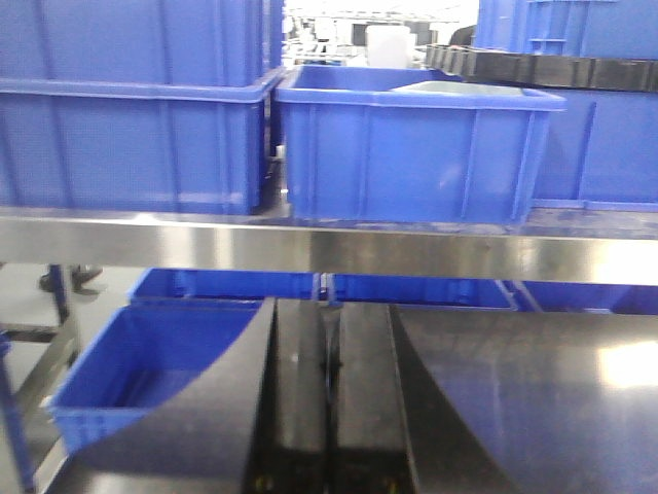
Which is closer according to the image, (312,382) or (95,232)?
(312,382)

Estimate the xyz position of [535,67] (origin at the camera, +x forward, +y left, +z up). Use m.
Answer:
(0.714, -0.305, 0.219)

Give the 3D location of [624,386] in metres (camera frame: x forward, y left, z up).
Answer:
(0.525, -0.316, -0.166)

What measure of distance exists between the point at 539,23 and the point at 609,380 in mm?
526

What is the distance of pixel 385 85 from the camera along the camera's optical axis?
3.279 feet

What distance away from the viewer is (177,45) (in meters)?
0.59

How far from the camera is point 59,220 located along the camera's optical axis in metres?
0.61

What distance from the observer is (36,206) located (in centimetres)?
65.4

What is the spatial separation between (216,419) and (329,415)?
0.89 inches

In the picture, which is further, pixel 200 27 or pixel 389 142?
pixel 389 142

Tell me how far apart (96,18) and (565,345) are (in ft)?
2.13

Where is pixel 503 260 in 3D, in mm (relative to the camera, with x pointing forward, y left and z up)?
(620, -227, -44)

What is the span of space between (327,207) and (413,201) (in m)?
0.11

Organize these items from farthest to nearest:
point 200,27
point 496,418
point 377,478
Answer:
point 200,27
point 496,418
point 377,478

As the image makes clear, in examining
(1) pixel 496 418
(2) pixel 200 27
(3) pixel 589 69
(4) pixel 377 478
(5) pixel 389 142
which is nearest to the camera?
(4) pixel 377 478

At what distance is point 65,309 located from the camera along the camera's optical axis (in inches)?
57.52

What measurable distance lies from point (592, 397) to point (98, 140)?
617mm

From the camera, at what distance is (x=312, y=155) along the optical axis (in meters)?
0.64

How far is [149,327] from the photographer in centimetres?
114.0

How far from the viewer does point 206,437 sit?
67mm

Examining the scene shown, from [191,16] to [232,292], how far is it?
88.1cm

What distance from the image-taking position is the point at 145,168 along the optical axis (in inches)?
25.06

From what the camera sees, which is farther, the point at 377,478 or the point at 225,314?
the point at 225,314
